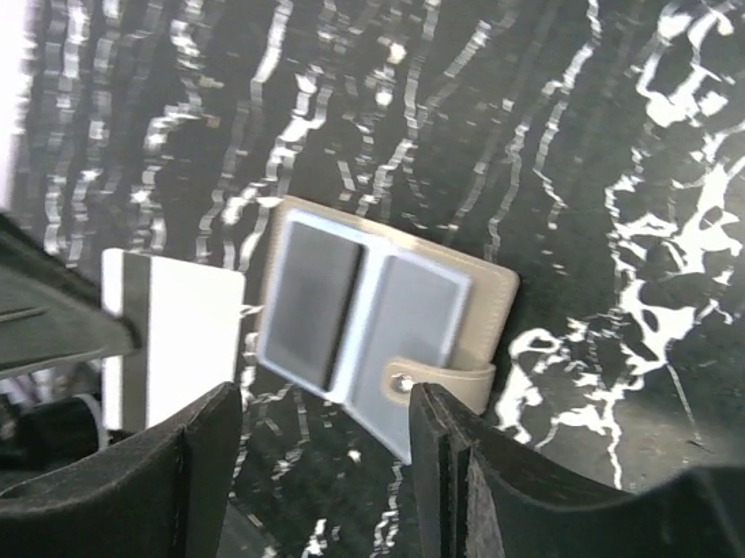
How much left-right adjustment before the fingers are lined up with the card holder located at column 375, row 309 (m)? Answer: Right by 0.02 metres.
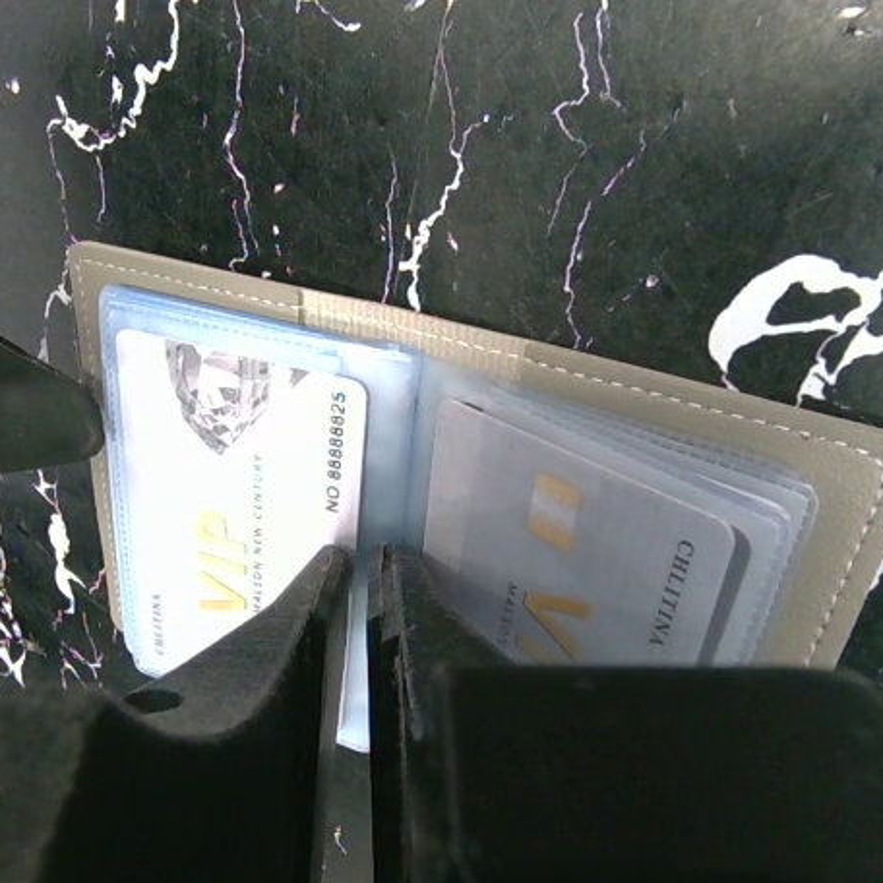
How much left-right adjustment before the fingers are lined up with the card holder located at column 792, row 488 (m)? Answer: Right by 0.07 metres.
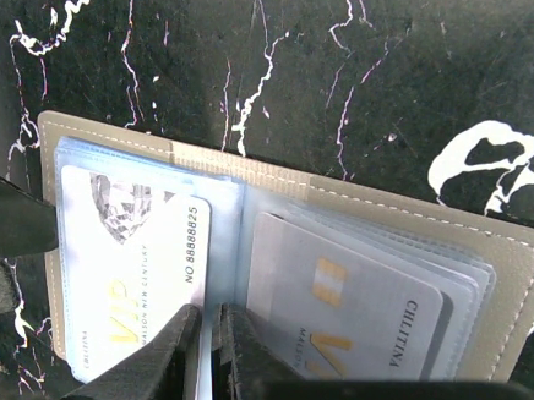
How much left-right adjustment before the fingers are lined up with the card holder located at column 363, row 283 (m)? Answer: Right by 0.04 metres.
